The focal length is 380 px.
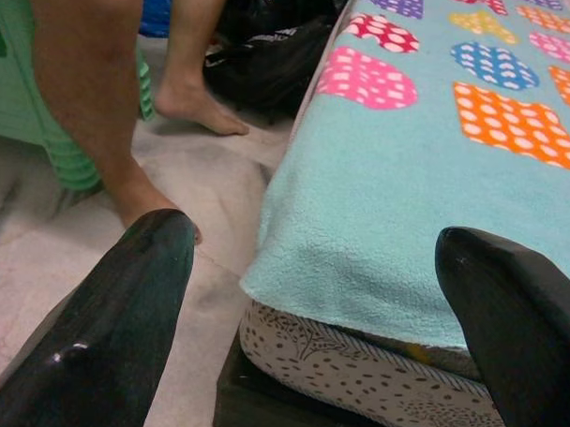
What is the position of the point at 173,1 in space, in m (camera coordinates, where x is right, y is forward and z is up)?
(-0.223, 0.772, 0.428)

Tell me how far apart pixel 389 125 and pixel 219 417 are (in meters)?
0.392

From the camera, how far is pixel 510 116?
44.0 centimetres

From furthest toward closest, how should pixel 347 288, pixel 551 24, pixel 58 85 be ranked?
1. pixel 551 24
2. pixel 58 85
3. pixel 347 288

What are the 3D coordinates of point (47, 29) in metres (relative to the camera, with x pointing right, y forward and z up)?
(-0.251, 0.409, 0.195)

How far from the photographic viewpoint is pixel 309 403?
0.385 meters

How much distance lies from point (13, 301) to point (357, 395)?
0.579m

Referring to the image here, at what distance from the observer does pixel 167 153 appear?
0.909 meters

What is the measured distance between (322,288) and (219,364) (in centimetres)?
41.8

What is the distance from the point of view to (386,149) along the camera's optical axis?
1.116 feet

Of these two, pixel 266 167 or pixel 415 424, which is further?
pixel 266 167

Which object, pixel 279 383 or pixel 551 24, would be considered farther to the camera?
pixel 551 24

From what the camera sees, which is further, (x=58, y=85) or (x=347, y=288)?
(x=58, y=85)

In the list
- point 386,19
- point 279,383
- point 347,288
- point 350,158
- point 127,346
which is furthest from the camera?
point 386,19

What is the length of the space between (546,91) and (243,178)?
0.595m

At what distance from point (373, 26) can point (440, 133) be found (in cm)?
26.1

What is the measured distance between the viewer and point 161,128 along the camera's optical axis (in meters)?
0.966

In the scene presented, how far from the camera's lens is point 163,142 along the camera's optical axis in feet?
3.054

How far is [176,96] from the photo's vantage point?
0.852 metres

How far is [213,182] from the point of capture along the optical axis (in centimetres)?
86.8

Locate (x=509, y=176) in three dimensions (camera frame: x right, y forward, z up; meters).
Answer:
(0.208, 0.348, 0.034)

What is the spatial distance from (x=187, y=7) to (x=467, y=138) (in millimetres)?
630

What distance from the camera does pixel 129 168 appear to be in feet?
2.256
